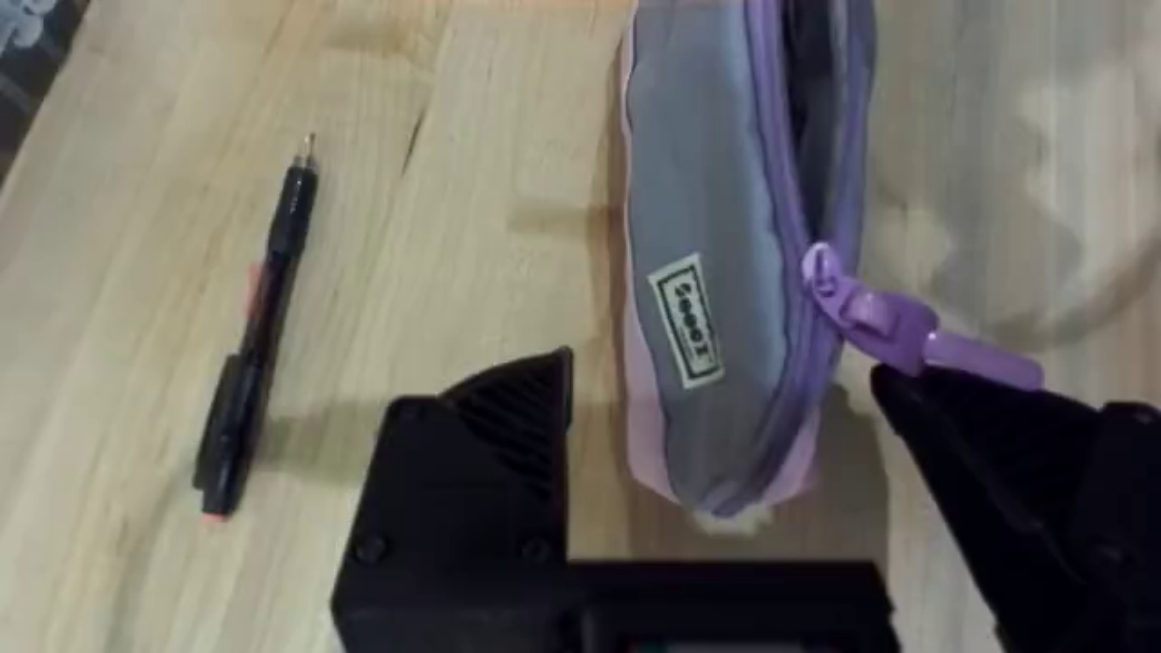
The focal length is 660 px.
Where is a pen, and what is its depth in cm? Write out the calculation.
Location: (247, 369)
Opposite edges: (207, 516), (313, 137)
Size in pixels = √((313 - 207)² + (516 - 137)²) = 394 px
True size ≈ 14.6 cm
Depth = focal length × true size / size in pixels = 660 × 14.6 / 394 = 24.5 cm
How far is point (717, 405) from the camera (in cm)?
19.6
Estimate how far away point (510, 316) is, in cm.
25.5
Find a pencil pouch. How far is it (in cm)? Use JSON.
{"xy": [748, 71], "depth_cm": 17.7}
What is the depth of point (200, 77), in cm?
26.2
